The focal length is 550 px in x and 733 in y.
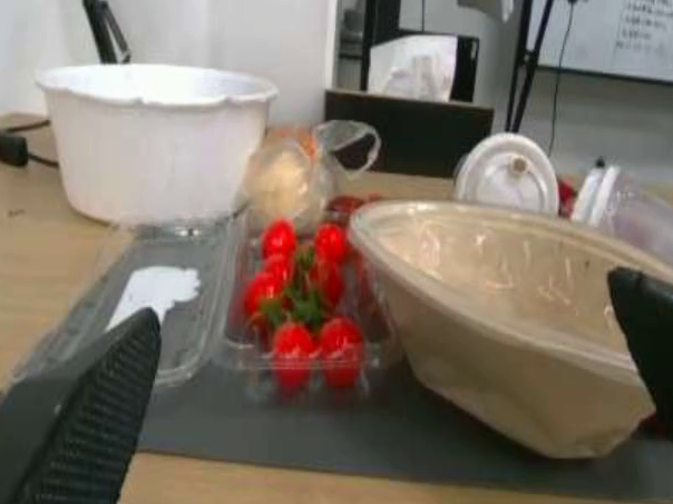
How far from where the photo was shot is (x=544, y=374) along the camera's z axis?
0.763 feet

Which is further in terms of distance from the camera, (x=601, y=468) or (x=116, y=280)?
(x=116, y=280)

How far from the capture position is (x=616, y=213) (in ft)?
1.193

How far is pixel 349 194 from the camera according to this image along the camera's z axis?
0.659m

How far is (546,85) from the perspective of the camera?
9.370 ft

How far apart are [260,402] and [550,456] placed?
0.149m

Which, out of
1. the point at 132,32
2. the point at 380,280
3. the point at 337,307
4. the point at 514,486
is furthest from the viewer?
the point at 132,32

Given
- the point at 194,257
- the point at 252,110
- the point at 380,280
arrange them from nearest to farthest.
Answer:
the point at 380,280
the point at 194,257
the point at 252,110

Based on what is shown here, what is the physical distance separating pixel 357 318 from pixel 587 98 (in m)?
2.940

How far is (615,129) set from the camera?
292.5 centimetres

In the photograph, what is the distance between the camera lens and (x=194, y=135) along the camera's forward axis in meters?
0.467

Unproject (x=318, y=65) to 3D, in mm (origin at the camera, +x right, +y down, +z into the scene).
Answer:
(-24, -201, 786)

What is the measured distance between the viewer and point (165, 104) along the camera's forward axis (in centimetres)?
44.4

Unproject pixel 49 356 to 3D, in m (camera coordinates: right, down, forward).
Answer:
(-0.160, 0.044, 0.302)

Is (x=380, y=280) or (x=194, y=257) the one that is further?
(x=194, y=257)

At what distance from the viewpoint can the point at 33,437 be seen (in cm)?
7.7

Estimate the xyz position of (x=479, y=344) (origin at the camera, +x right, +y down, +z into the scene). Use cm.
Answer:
(6.7, 3.3, 25.2)

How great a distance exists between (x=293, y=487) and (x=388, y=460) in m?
0.049

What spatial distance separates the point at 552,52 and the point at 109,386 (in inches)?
109.07

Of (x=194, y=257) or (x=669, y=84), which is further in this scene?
(x=669, y=84)

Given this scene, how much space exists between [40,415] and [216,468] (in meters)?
0.176

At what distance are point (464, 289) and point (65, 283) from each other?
0.280 metres

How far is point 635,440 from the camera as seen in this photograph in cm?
28.9
